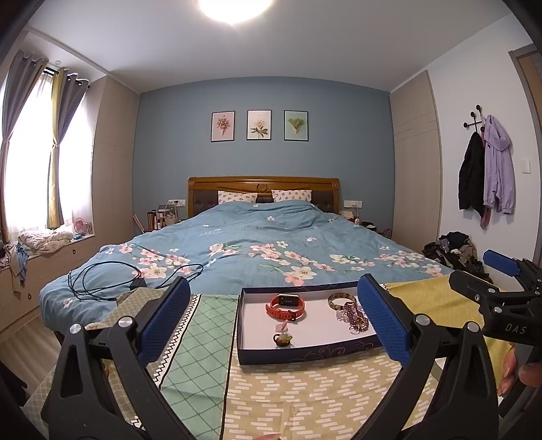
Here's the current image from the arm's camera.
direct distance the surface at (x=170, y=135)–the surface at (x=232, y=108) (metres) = 0.88
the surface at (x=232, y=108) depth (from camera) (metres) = 2.32
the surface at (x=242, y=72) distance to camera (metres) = 2.15
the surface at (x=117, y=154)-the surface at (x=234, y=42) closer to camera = surface at (x=234, y=42)
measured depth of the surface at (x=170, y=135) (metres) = 2.35
